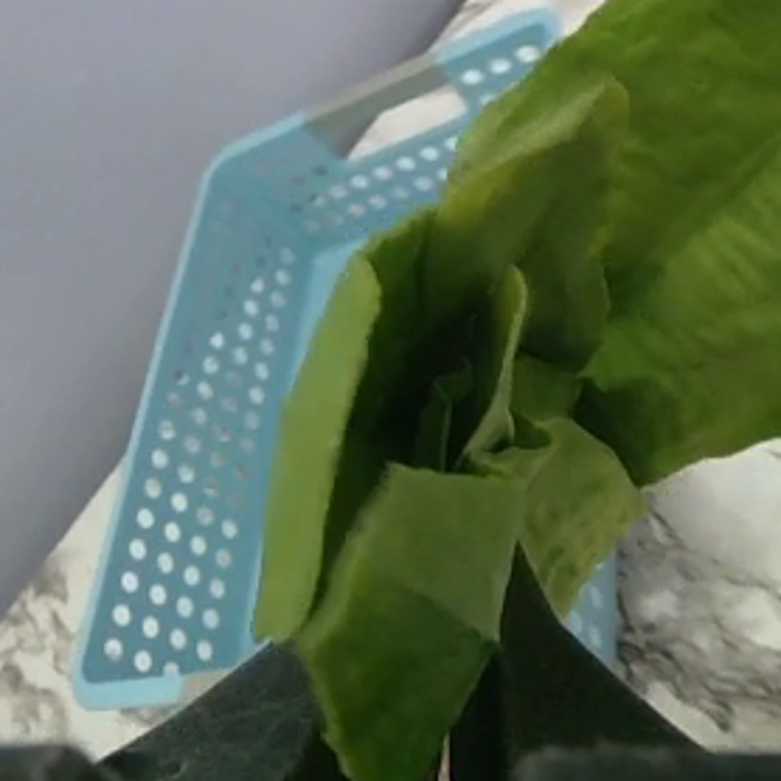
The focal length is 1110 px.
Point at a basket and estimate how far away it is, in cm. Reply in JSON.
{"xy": [285, 212], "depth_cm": 59.4}
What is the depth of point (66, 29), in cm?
56.7
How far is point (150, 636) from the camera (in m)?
0.48
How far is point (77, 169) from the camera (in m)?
0.60
